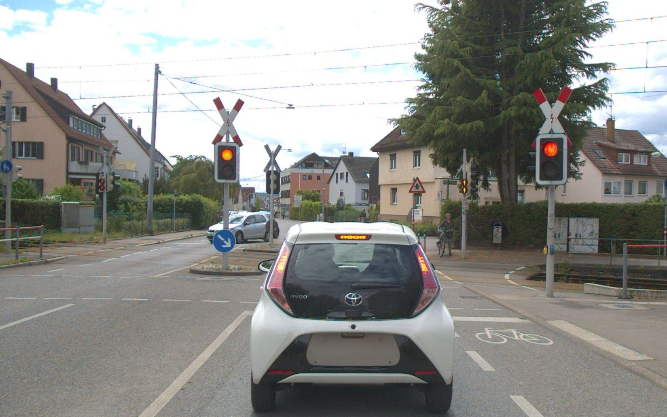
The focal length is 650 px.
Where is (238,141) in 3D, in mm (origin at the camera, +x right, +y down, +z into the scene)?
(-2500, -1678, 17366)

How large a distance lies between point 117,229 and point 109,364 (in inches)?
1219

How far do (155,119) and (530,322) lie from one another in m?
34.0

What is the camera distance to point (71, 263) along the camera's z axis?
20.9m

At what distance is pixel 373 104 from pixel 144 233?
21.9 m

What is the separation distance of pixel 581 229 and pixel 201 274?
1626 cm

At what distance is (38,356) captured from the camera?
7.11m

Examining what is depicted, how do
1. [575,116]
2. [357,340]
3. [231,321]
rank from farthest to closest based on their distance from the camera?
[575,116], [231,321], [357,340]

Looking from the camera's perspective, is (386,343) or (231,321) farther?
(231,321)

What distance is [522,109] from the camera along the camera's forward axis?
80.1ft

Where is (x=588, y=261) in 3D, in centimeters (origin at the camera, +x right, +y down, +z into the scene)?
(930, 182, 2352)

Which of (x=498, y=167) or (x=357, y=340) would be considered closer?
(x=357, y=340)

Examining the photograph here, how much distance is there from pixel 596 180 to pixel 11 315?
55.6m

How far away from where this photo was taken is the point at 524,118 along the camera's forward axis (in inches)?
983

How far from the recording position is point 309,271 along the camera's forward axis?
16.6ft

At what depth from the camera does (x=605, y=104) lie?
2586 centimetres

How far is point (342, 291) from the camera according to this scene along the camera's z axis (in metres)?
4.94

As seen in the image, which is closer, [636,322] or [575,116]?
[636,322]

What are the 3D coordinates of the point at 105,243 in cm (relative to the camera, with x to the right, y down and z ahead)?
(-1070, 155, 3102)

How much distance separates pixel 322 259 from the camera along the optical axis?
17.0 feet

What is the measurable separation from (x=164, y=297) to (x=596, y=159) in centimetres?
5339

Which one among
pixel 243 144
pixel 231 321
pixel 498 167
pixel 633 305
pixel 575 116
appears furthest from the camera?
pixel 498 167

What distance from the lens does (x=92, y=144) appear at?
197 feet
